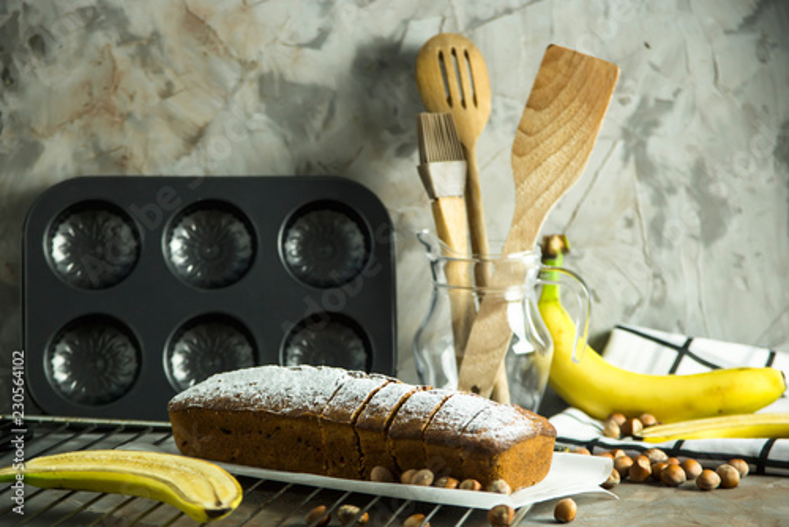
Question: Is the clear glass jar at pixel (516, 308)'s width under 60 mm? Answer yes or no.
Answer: no

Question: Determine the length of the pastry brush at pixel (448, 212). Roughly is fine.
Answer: I'd say 176 mm.

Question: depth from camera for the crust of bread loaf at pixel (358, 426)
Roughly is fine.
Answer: 721 mm, roughly.

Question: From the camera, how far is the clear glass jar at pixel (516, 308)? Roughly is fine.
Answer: The depth is 822 mm.

